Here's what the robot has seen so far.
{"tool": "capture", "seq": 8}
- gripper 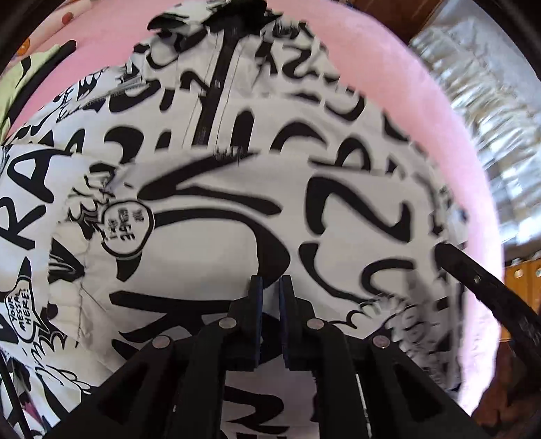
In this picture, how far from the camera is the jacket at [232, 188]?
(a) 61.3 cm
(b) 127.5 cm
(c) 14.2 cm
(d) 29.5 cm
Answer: c
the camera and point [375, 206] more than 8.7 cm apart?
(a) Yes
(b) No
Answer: a
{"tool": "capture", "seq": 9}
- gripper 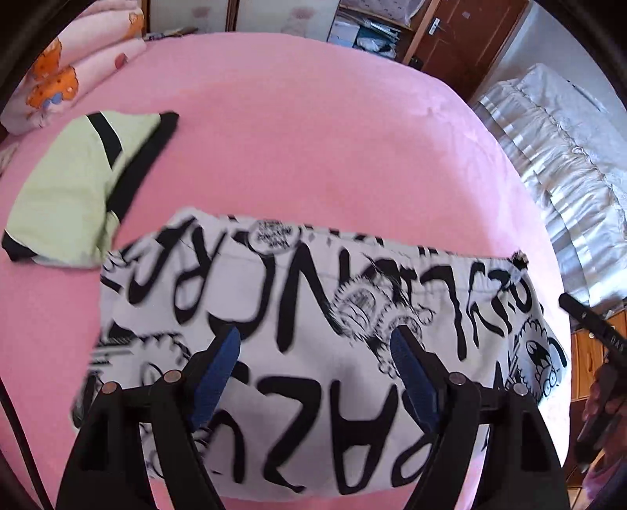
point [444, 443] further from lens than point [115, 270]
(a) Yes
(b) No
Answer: b
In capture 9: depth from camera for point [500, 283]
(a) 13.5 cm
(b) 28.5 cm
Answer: b
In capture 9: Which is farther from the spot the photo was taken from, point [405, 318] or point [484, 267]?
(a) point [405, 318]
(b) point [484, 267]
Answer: b
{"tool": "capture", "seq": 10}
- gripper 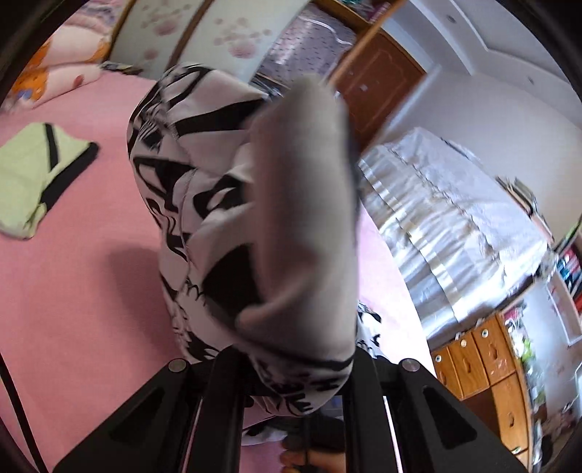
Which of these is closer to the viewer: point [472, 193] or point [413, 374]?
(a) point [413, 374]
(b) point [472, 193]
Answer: a
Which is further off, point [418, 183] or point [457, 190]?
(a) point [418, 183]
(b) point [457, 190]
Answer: a
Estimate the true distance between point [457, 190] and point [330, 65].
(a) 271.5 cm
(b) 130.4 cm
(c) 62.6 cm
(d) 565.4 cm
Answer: b
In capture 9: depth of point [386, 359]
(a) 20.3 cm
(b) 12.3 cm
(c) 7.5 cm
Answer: a
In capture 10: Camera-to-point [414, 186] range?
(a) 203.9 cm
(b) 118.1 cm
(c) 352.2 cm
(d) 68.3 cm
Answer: b
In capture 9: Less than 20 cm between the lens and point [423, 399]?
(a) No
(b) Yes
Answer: b
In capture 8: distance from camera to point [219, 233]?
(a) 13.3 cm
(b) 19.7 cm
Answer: a
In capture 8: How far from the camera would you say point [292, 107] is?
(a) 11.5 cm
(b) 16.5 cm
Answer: b
